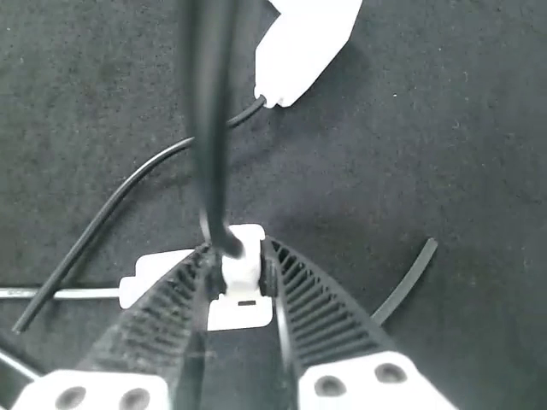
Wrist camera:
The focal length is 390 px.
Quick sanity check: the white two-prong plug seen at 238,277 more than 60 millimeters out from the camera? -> yes
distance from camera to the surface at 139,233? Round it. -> 16 centimeters
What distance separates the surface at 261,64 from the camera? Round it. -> 16 centimeters
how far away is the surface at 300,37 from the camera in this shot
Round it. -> 16 centimeters
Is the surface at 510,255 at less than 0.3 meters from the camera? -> yes
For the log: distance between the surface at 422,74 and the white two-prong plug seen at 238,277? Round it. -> 12 centimeters
